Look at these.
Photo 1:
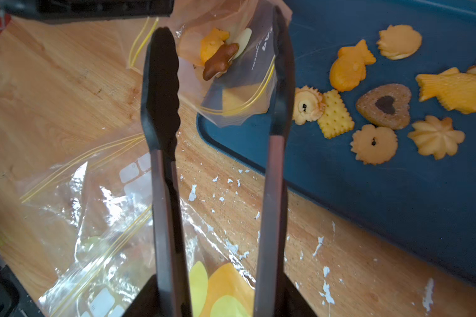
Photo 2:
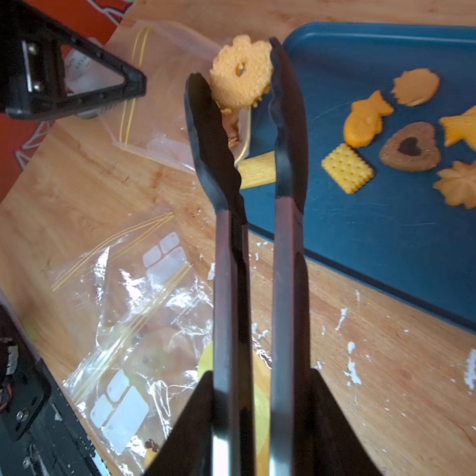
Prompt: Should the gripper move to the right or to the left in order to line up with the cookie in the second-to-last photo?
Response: Right.

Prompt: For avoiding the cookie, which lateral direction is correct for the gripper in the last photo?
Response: Left.

